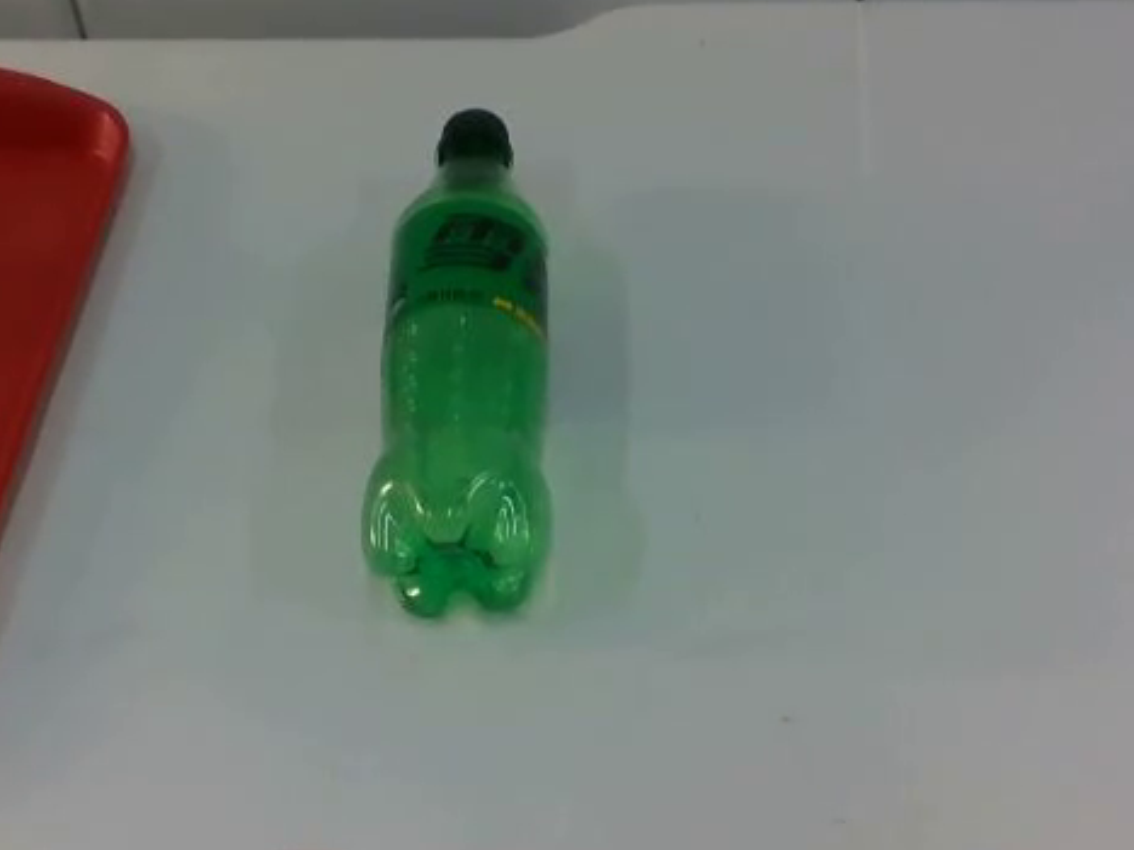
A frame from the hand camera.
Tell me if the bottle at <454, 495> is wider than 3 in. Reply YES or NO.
NO
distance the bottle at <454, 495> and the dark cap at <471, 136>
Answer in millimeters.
roughly 202 mm
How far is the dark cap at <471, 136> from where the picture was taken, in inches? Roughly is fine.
roughly 23 in
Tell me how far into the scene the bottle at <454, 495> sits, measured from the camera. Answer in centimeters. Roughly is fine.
roughly 46 cm
